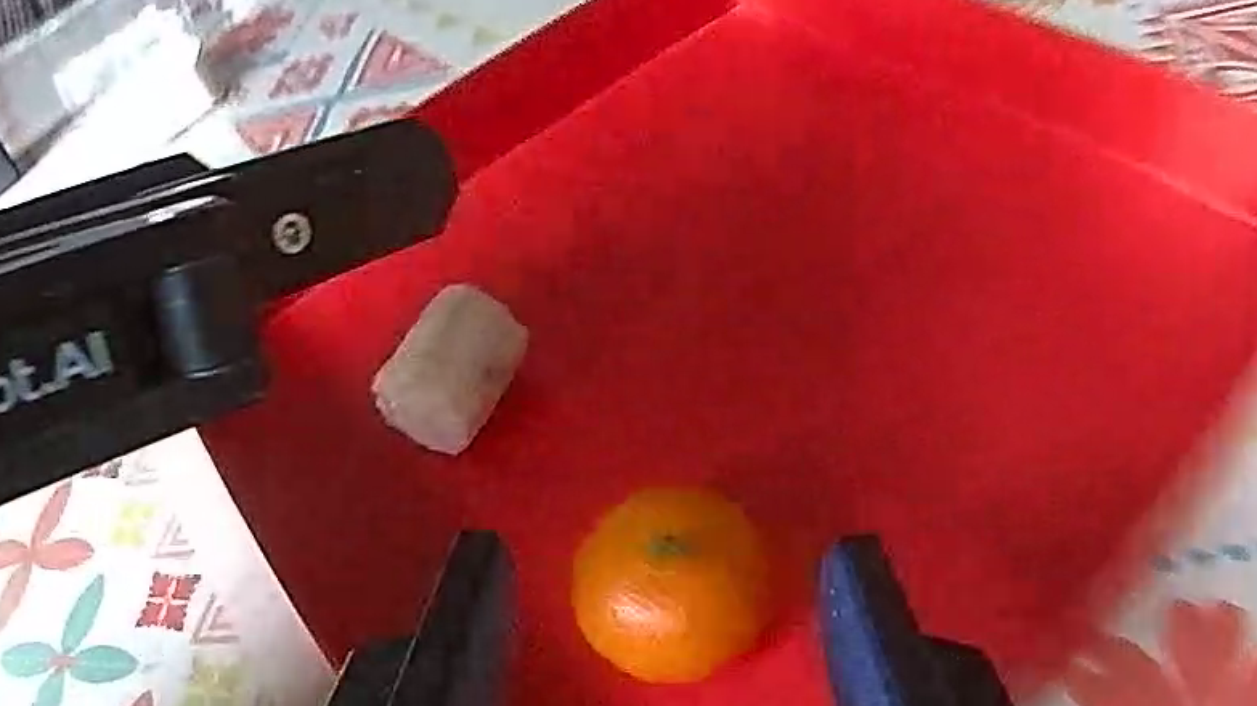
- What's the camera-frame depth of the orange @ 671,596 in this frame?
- 0.162 m
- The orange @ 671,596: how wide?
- 0.035 m
